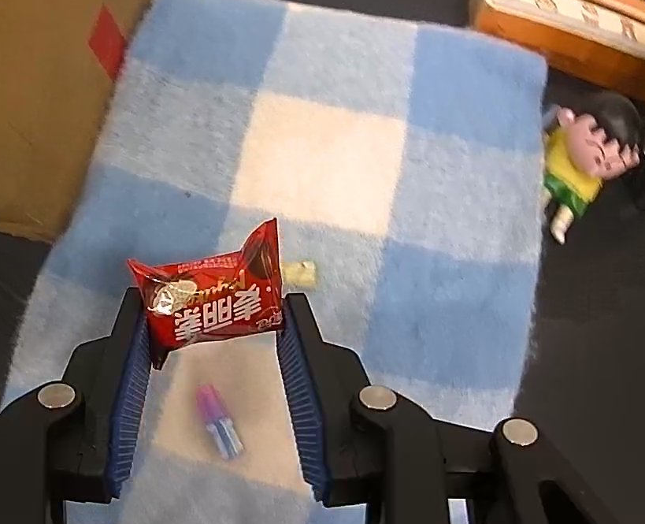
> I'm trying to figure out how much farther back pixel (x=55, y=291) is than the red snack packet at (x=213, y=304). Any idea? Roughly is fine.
23 centimetres.
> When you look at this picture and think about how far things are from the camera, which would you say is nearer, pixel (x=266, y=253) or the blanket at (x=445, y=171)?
Pixel (x=266, y=253).
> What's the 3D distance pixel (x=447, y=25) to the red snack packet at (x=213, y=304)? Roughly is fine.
46 centimetres.
